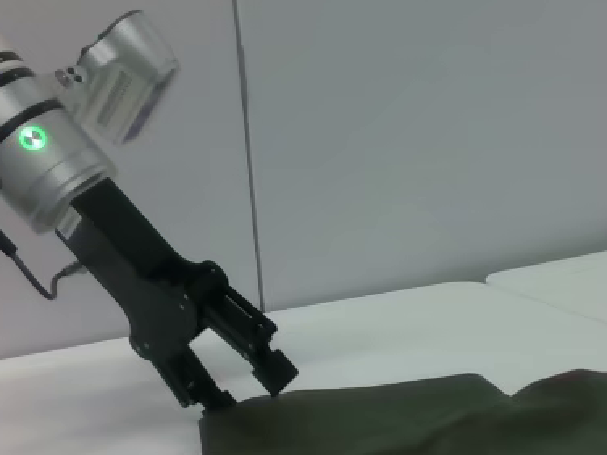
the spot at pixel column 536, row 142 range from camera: 0.938 m
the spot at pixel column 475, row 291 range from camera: 0.861 m
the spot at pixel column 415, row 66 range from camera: 0.871 m
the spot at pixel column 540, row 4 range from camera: 0.911 m
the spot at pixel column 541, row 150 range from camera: 0.942 m
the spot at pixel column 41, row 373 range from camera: 0.722 m
